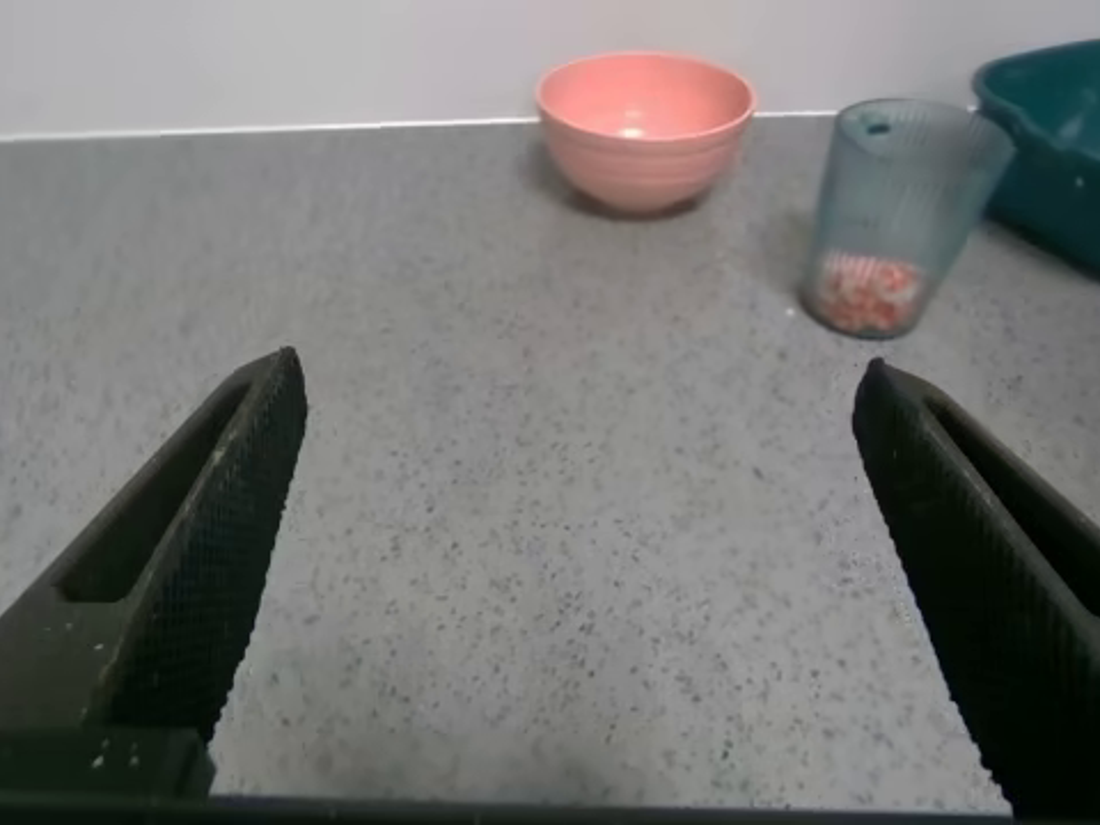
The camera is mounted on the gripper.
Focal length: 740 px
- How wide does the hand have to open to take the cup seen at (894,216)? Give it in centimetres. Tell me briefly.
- For the cup seen at (894,216), the width is 7.4 centimetres.
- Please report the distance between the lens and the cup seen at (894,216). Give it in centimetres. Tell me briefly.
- From where the picture was taken, the cup seen at (894,216) is about 36.6 centimetres away.
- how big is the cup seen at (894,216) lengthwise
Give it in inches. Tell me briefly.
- Measured end to end, the cup seen at (894,216) is approximately 5.0 inches.
